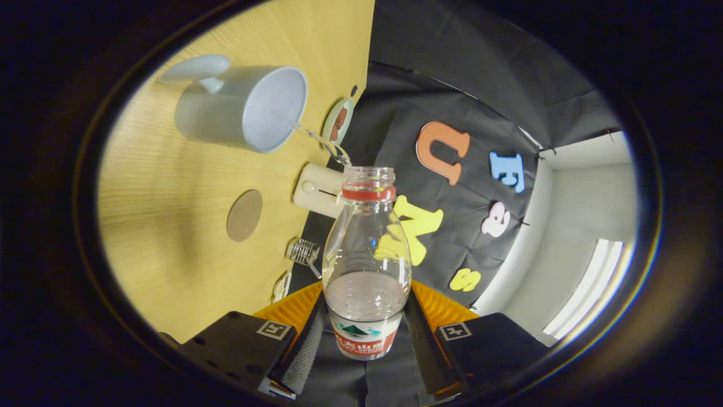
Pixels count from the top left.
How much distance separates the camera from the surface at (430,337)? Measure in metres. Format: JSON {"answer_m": 0.065}
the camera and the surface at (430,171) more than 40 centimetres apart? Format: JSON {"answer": true}
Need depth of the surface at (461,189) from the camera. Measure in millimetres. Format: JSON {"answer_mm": 919}
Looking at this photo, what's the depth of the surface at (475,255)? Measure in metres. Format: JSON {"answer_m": 1.037}
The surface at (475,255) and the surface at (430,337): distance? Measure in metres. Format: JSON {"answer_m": 1.218}
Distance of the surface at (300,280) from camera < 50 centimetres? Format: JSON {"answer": false}
